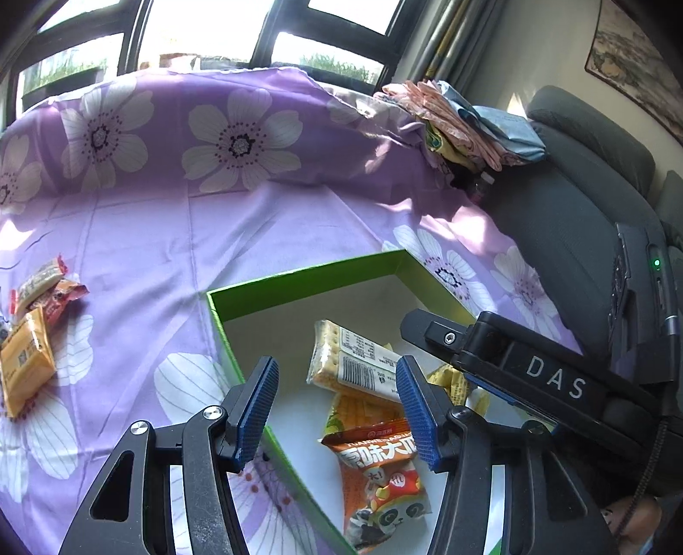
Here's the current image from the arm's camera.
What distance is the orange panda snack bag located at (380, 477) from the camera at? Round it. Say it as you would aloud. Twelve centimetres.
Need to know how much deeper the spot at (510, 159) is than the green box located at (298, 273). Round it. Say it as you would aloud. Thirty-seven centimetres.
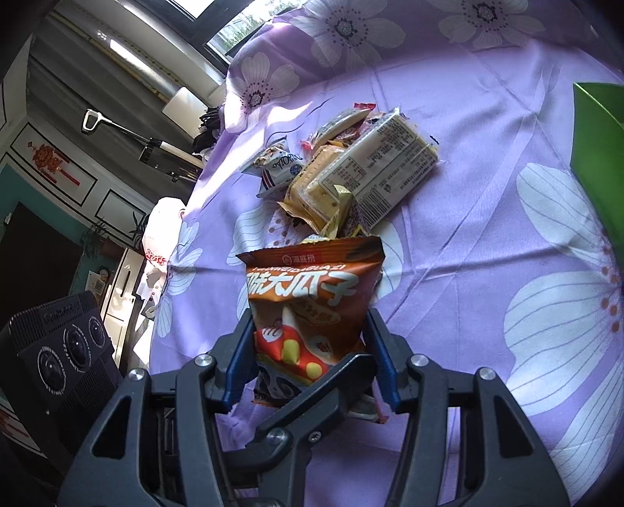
What distance is the purple flowered bed cover located at (487, 241) from the camera at? Round it. Say it as you would aloud. Twelve centimetres.
Need to know how much deeper the spot at (216, 281) is than the spot at (451, 234). Round it. Say it as you would aloud. Thirteen centimetres.
